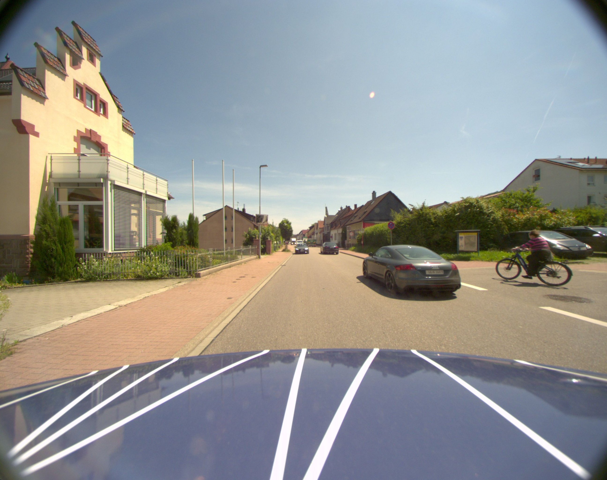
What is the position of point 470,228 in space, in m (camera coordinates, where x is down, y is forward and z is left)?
(-0.93, 14.81, -11.53)

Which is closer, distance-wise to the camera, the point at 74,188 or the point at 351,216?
the point at 74,188

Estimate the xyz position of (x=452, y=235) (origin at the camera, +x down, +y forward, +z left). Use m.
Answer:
(-0.50, 15.03, -10.41)

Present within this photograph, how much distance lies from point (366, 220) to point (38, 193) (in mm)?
33566

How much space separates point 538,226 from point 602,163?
3499 cm

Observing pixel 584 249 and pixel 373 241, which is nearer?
pixel 584 249

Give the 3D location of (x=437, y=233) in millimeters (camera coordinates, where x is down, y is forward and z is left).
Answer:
(-651, 15316, -9518)

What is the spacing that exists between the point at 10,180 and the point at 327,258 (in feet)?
60.7

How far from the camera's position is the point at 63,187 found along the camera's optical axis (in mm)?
9740

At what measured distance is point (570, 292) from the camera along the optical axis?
5.97m

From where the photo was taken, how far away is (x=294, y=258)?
20.5 m

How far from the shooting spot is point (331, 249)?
78.3 ft

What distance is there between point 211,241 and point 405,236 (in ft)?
148

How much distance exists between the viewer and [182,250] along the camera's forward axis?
10.2 m

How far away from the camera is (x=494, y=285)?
7.18m

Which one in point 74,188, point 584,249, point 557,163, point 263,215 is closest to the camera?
point 74,188

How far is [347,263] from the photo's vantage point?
15.9 metres

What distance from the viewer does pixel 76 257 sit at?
31.7ft

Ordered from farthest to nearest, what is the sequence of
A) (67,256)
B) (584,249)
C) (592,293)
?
1. (584,249)
2. (67,256)
3. (592,293)

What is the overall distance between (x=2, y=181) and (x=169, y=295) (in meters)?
10.1

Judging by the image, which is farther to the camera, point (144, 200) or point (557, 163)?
point (557, 163)

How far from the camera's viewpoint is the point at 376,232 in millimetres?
23455

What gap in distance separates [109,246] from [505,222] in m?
24.8
